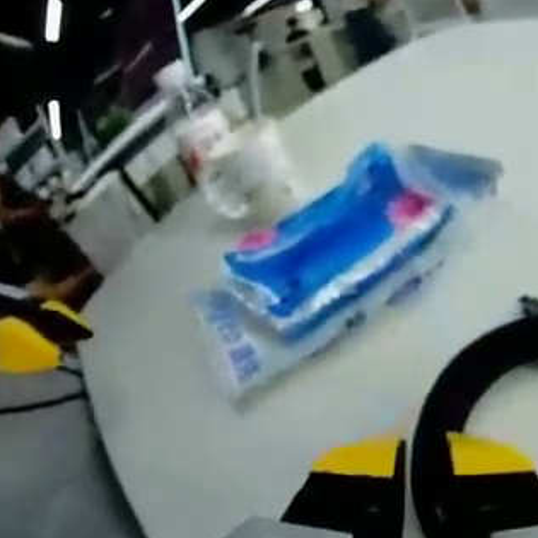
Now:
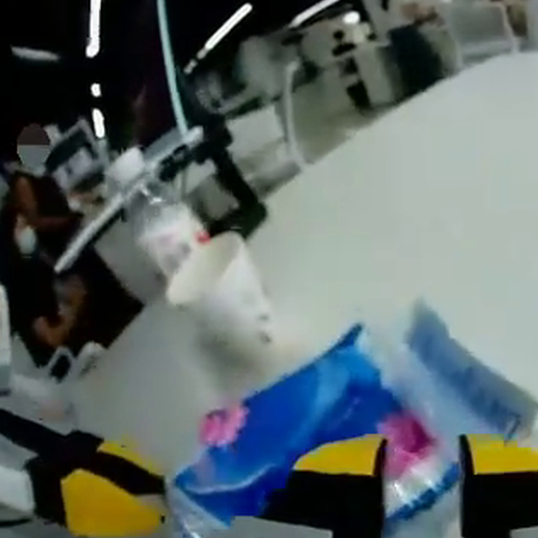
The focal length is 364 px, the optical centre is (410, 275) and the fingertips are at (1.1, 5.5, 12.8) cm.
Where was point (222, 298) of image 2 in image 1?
[256, 153]
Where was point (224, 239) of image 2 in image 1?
[251, 125]
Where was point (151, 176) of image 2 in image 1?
[188, 84]
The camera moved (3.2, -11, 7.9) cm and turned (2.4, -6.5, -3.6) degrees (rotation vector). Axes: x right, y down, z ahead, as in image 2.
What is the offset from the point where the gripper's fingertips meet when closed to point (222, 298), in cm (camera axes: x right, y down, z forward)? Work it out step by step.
Match in image 1: (256, 153)
Lens distortion: too large to triangulate
Depth by eye ~ 20.3 cm
Right of the camera ~ -11.6 cm
Down from the camera ~ 1.4 cm
Offset = (right, down, depth) - fingertips = (-11.6, 1.4, 20.3) - (1.1, 5.5, 12.8) = (-12.7, -4.1, 7.5) cm
Between the fingers? no
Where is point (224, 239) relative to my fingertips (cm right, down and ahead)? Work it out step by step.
Match in image 1: (251, 125)
Lens distortion: too large to triangulate
Depth by eye ~ 23.7 cm
Right of the camera ~ -13.4 cm
Down from the camera ~ -2.6 cm
Offset = (right, down, depth) - fingertips = (-13.4, -2.6, 23.7) - (1.1, 5.5, 12.8) = (-14.5, -8.1, 10.9) cm
Between the fingers? no
